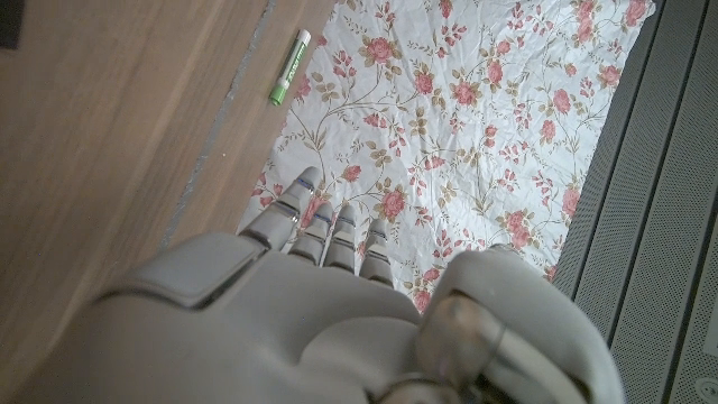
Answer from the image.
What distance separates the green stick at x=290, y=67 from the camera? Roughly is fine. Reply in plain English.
From the viewpoint of this photo, the green stick at x=290, y=67 is 16 in away.
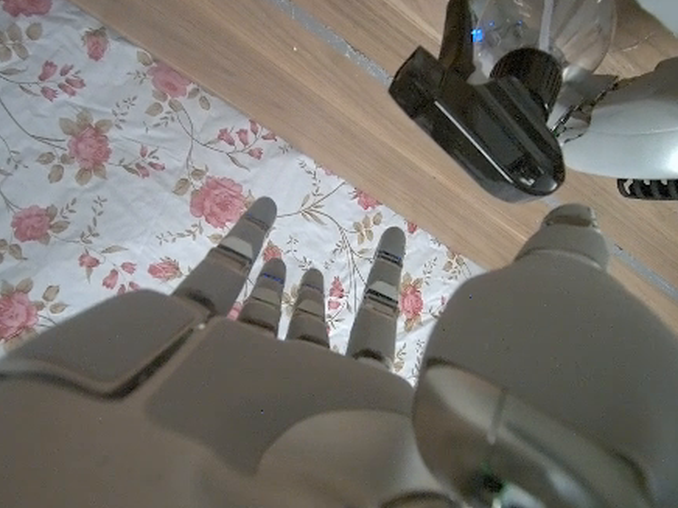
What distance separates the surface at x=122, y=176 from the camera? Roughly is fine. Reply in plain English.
From the viewpoint of this photo, the surface at x=122, y=176 is 21 in away.
